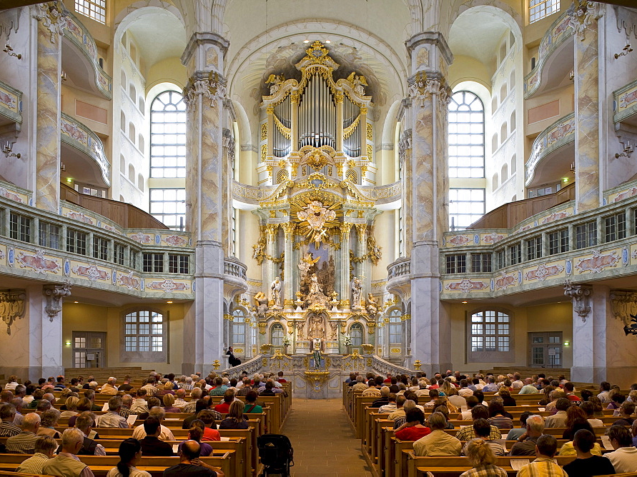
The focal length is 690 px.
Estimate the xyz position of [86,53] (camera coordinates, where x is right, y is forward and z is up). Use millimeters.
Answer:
(-9575, 28201, 7616)

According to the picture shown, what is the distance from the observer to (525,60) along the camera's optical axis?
111 ft

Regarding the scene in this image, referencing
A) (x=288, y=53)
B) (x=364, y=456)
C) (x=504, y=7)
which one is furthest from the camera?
(x=288, y=53)

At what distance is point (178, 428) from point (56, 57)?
16.9 meters

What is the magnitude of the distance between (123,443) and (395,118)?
41496 mm

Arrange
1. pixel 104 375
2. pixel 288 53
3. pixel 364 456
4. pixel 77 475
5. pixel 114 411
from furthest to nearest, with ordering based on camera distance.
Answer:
pixel 288 53
pixel 104 375
pixel 364 456
pixel 114 411
pixel 77 475

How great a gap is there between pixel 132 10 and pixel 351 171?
17189 millimetres

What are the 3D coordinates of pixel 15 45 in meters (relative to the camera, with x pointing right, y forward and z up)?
(-9.91, 22.36, 6.32)

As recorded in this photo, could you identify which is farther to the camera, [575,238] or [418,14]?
[418,14]

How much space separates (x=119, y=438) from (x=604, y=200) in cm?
1769

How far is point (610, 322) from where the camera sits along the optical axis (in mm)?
21939

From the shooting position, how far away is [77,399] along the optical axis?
1073cm

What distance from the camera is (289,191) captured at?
4464cm

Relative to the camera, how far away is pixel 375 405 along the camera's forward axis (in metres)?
14.3

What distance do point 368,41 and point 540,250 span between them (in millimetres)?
21338

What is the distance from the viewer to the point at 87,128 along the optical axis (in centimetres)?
2792

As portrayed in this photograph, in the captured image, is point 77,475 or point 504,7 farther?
point 504,7

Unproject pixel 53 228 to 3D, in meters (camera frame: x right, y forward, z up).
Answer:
(-8.64, 22.29, 0.34)

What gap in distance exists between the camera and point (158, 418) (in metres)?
8.80

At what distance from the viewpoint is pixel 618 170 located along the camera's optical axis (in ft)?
72.6

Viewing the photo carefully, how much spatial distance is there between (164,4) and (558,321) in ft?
79.9

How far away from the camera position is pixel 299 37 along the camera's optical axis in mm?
42961

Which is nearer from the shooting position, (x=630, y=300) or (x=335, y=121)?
(x=630, y=300)
